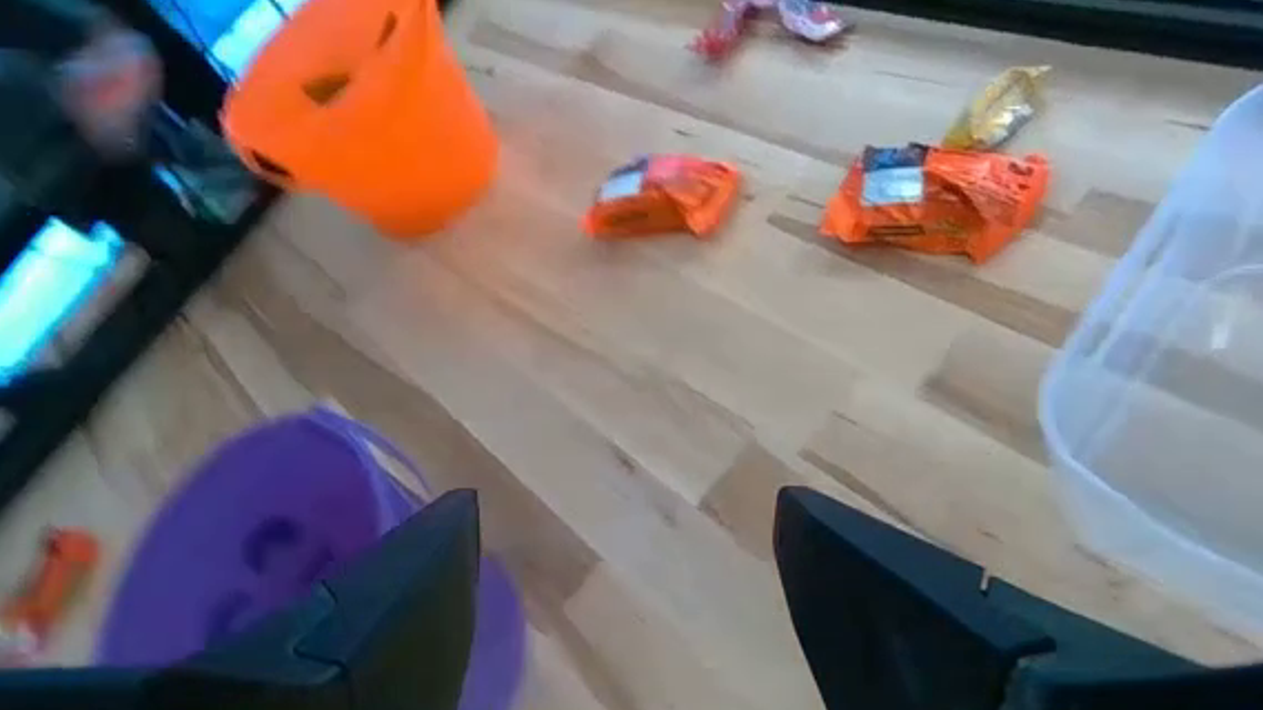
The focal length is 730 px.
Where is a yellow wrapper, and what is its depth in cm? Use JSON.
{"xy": [1006, 103], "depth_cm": 31.8}
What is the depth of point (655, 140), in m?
0.427
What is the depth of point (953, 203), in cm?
30.1
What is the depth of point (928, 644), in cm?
7.0
